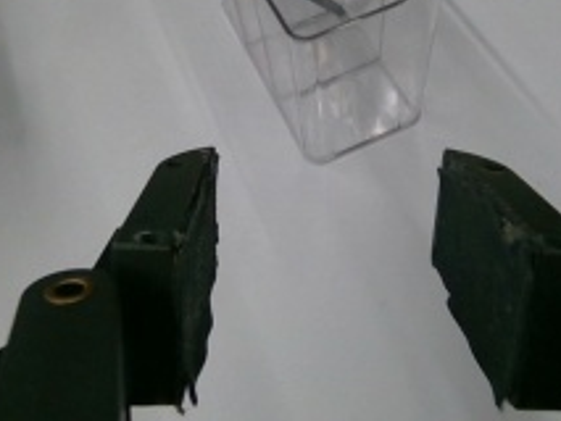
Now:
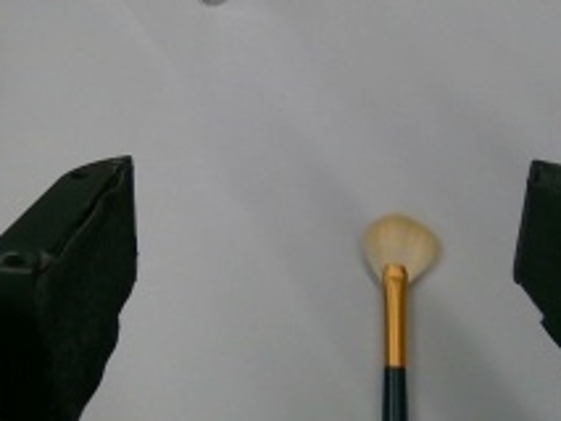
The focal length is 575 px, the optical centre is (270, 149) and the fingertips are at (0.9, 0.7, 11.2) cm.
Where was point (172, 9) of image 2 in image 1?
[271, 154]
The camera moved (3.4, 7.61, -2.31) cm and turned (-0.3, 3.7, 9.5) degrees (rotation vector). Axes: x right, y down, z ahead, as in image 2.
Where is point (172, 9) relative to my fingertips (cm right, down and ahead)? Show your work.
Same point in image 1: (271, 154)
Lens distortion: small
Without the rotation = (271, 154) rotated by (0.3, -3.7, -9.5) degrees = (235, 154)
Shift in y = 154 - 9 = 145 px
Pixels from centre = 154 - 149 = 5 px
Depth = (focal length · move down - pixels from centre · move ahead) / shift = (575 · 7.61 - 5 · (-2.31)) / 145 = (4375.75 - (-11.55)) / 145 = 4387.3 / 145 = 30.3 cm
Right of the camera = (x - centre x) · depth / focal length = (172 - 270) · 30.3 / 575 = -5.2 cm
Down from the camera = (y - centre y) · depth / focal length = (9 - 149) · 30.3 / 575 = -7.4 cm
Offset = (right, down, depth) - fingertips = (-5.2, -7.4, 30.3) - (0.9, 0.7, 11.2) = (-6.1, -8.1, 19.1) cm
Between the fingers? no
